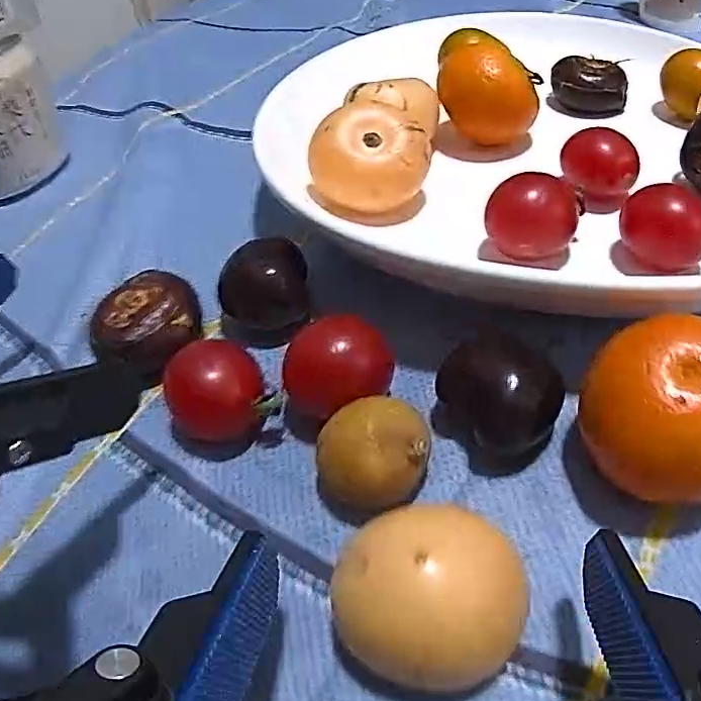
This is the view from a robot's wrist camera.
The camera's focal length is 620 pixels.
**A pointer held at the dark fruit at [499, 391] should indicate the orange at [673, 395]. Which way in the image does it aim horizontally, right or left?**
Right.

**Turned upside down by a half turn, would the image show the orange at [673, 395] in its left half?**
Yes.

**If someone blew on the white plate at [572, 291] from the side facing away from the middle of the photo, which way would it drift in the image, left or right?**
Left.

